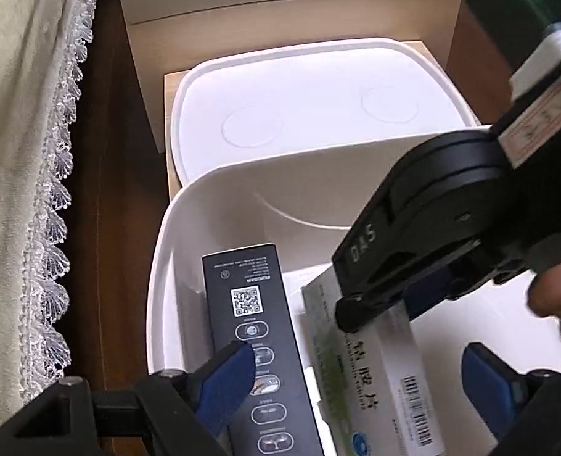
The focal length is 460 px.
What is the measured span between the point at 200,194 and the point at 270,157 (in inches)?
1.73

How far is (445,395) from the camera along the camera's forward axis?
27.7cm

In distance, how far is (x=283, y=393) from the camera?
21.5 cm

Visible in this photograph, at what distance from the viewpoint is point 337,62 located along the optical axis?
0.504 m

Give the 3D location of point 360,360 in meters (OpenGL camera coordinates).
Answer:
(0.038, -0.064, -0.218)

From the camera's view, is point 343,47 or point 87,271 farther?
point 87,271

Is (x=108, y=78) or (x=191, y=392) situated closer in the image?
(x=191, y=392)

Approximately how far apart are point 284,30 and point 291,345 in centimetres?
39.0

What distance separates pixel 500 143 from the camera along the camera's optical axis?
12.6 centimetres

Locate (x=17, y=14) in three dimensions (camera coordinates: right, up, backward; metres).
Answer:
(-0.305, 0.234, -0.419)

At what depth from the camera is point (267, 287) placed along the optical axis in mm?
249

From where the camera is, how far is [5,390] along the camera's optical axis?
28.9cm

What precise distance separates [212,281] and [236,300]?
0.68 inches

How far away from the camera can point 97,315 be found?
0.568m

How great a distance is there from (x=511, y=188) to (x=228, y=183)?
16.6 cm

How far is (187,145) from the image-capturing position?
429mm

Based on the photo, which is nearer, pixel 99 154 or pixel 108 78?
pixel 99 154
